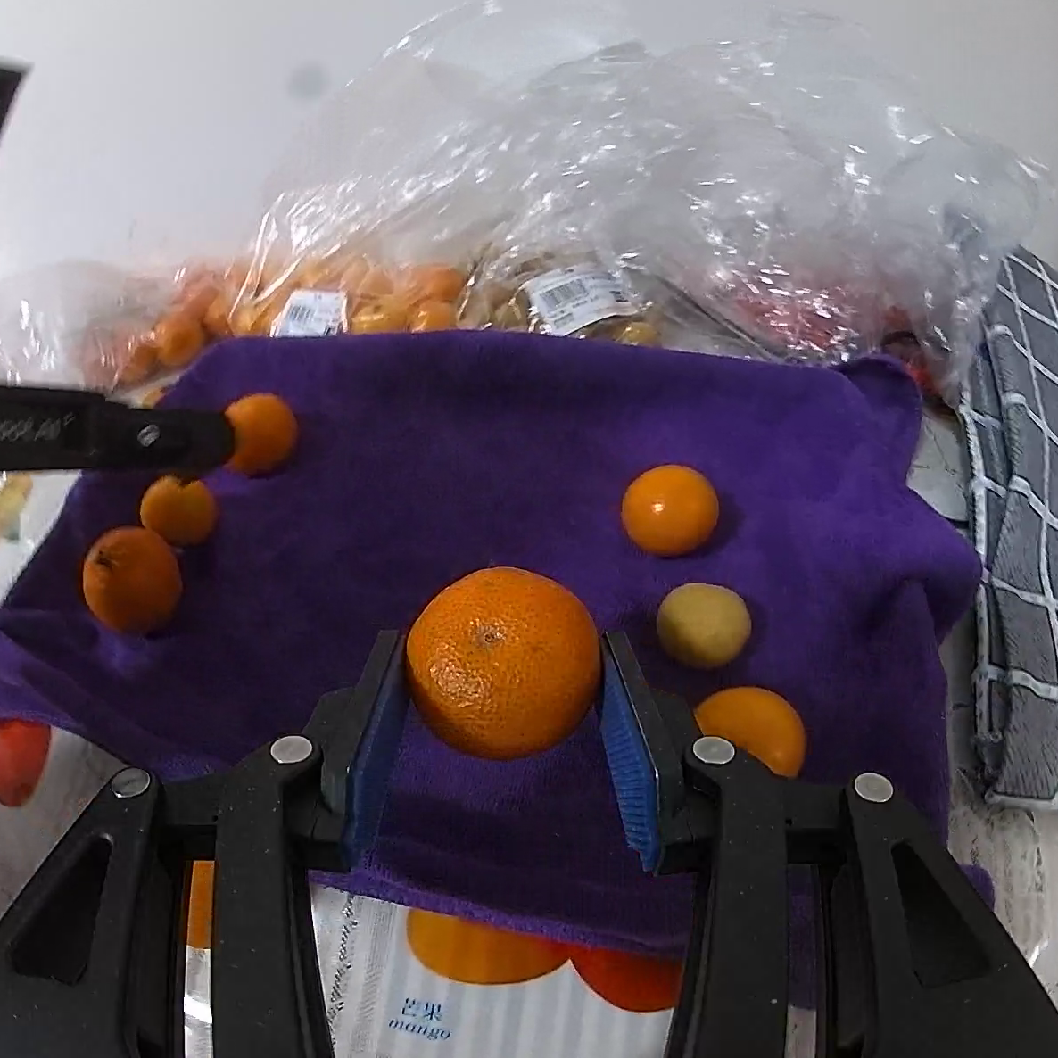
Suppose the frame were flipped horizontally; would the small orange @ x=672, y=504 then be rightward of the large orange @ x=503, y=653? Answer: No
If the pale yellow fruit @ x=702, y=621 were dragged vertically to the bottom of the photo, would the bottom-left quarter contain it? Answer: No
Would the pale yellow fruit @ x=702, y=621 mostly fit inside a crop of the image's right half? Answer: Yes
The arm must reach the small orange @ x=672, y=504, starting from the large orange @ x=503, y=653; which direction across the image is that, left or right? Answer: Right
